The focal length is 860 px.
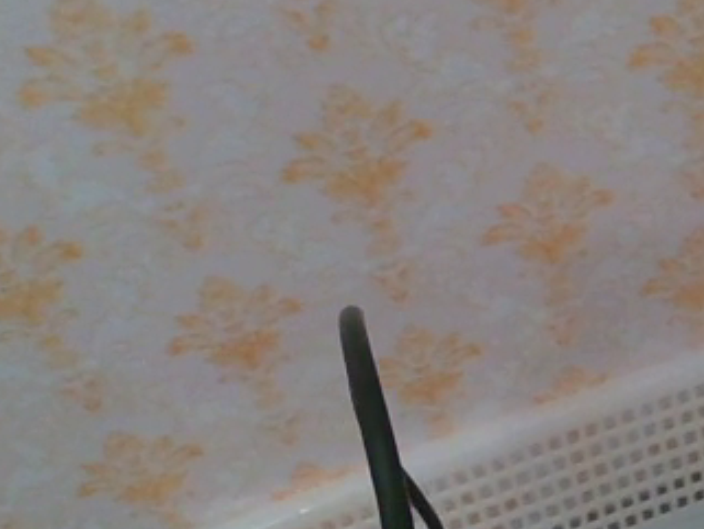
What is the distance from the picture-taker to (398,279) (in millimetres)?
374

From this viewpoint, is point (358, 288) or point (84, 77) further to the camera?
point (358, 288)

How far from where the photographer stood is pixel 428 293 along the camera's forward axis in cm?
38.1

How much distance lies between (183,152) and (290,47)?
55 mm

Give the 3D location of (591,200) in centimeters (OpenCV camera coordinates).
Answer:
(10.5, -2.8, 36.8)

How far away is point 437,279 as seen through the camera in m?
0.378

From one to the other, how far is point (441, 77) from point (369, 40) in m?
0.032

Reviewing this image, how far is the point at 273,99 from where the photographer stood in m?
0.313

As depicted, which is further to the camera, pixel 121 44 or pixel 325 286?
pixel 325 286

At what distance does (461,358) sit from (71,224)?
0.186 meters

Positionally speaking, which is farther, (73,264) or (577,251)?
(577,251)

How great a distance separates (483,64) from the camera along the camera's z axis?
32.0cm

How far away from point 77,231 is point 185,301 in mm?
52

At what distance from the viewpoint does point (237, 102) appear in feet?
1.020

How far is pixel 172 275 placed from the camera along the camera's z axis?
349 mm

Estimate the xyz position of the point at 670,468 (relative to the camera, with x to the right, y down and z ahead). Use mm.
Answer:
(176, 113, 458)

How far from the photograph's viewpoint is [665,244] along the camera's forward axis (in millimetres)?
392
